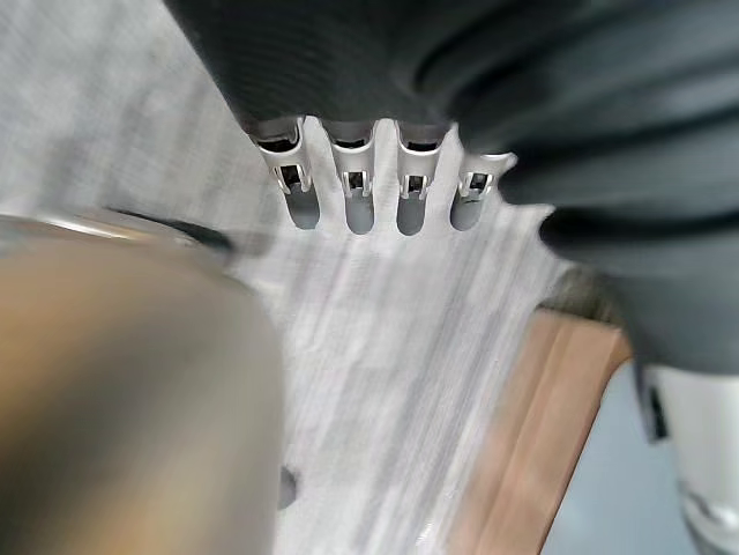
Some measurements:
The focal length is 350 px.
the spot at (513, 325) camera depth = 710 mm.
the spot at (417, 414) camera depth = 688 mm.
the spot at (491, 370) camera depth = 714 mm.
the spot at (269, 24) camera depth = 62 mm.
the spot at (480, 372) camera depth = 708 mm.
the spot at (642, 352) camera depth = 63 mm.
